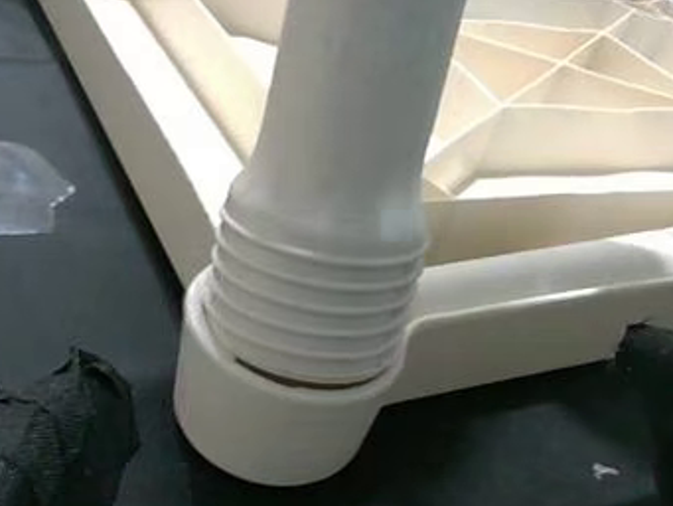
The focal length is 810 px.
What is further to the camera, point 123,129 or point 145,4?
point 145,4

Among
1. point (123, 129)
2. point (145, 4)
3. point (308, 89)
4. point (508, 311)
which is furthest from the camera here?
point (145, 4)

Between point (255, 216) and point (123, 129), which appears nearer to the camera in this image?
point (255, 216)

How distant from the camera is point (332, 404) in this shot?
0.172m

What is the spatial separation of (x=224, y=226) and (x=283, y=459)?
0.181ft

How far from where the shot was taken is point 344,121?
15.0 cm

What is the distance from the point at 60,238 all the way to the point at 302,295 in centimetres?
11.1

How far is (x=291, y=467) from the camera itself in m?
0.182

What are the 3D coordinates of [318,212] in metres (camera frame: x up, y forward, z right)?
(0.008, 0.156, -0.004)

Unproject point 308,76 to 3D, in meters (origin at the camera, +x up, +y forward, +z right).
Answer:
(0.032, 0.149, -0.005)

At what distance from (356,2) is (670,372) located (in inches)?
3.24

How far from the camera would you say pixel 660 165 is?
0.394 meters

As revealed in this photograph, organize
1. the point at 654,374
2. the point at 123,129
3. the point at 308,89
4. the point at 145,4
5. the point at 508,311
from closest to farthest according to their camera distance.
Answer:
1. the point at 654,374
2. the point at 308,89
3. the point at 508,311
4. the point at 123,129
5. the point at 145,4

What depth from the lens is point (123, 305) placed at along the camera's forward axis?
0.224m

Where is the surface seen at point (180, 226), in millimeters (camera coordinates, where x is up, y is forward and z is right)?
(8, 237, -46)

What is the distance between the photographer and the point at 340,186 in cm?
15.5

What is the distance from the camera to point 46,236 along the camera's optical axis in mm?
238

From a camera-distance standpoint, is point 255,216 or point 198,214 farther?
point 198,214

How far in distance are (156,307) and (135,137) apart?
68 mm

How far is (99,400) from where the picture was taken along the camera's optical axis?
0.090m

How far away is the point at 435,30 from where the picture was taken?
0.482ft

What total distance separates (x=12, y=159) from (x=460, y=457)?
17.3 cm

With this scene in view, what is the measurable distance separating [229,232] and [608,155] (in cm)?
25.7
